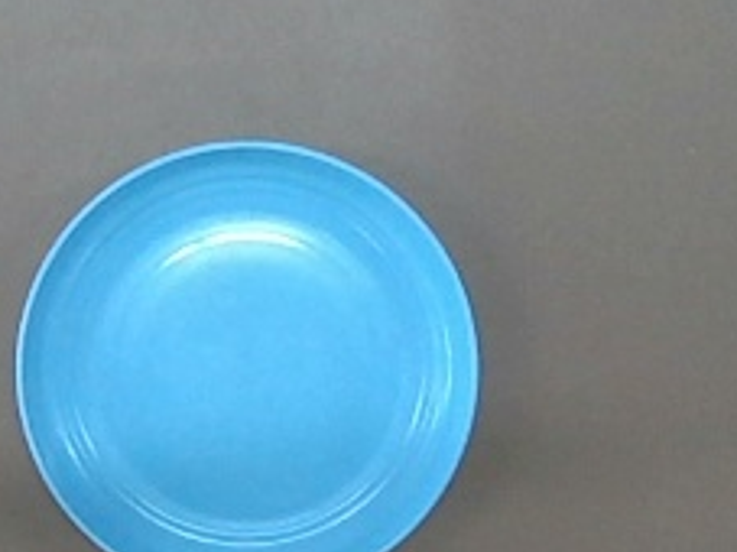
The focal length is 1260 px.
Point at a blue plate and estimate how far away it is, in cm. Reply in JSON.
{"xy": [251, 375], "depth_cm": 55.7}
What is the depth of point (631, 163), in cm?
55.7
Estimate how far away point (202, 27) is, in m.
0.548
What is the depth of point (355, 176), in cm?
53.1
